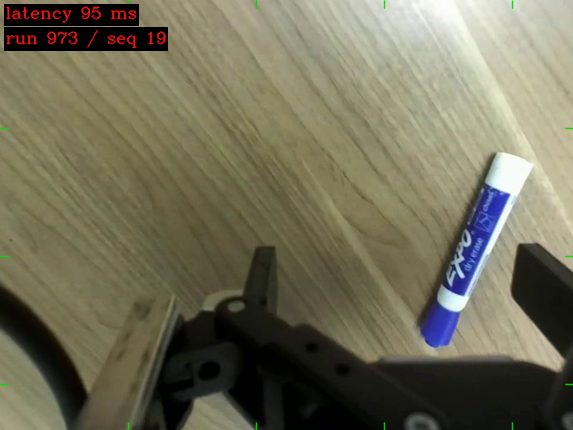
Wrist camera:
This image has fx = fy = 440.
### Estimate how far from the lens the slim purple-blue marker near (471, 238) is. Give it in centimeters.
23.8 centimetres

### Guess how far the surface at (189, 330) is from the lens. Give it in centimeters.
11.5 centimetres

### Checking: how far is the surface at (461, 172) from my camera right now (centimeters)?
23.8 centimetres

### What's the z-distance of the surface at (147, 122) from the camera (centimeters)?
25.2 centimetres

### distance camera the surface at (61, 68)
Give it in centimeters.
24.9 centimetres

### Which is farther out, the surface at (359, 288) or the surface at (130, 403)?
the surface at (359, 288)

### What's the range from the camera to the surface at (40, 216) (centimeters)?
27.9 centimetres

